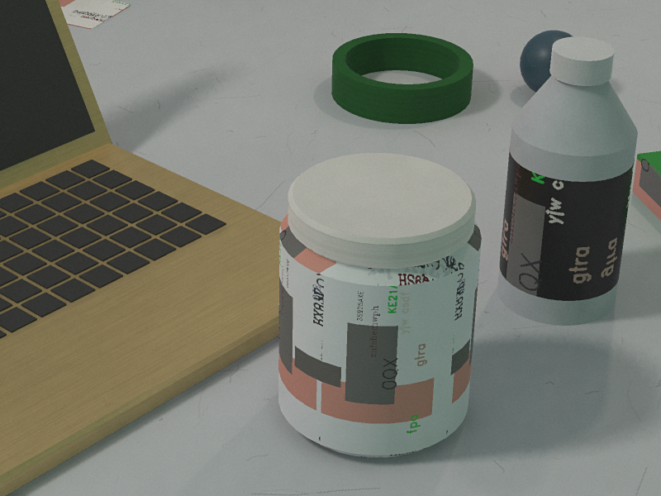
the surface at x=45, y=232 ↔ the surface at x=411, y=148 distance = 0.246 m
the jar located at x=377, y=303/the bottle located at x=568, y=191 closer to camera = the jar
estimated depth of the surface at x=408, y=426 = 0.709 m
